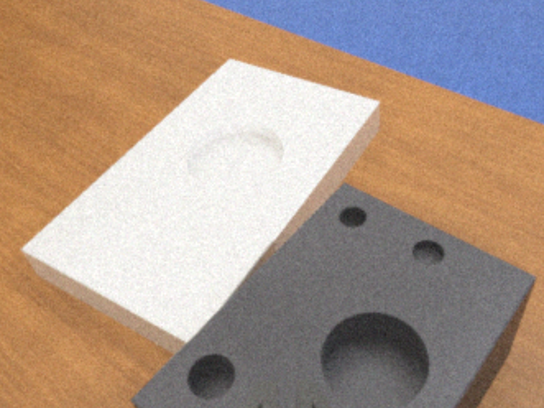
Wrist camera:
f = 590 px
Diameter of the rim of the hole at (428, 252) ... 9 millimeters
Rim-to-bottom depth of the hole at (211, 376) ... 9 millimeters
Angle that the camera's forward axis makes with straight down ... 43°
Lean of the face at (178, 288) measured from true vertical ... 90°
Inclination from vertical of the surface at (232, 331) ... 90°
